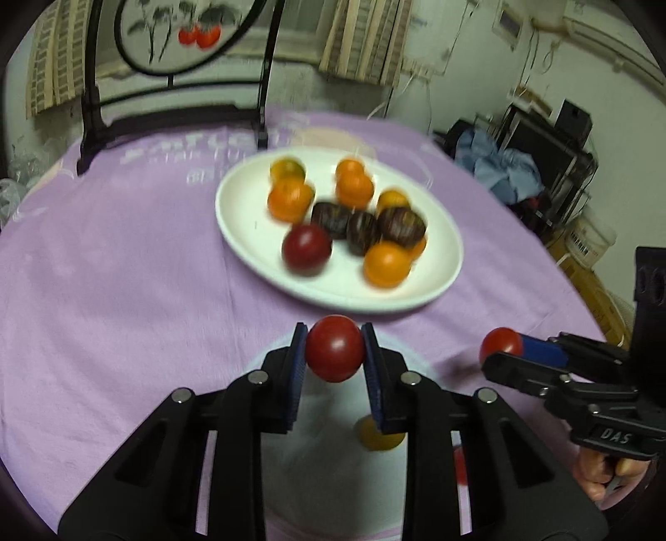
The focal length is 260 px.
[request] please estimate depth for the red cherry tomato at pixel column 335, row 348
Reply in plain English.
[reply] Its depth is about 4.0 in.
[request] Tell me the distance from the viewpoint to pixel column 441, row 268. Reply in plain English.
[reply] 9.1 in.
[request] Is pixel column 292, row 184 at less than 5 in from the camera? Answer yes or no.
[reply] No.
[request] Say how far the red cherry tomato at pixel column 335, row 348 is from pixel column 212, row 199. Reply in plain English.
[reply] About 9.2 in, straight-line.
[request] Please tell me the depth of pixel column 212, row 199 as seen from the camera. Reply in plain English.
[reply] Roughly 10.2 in.
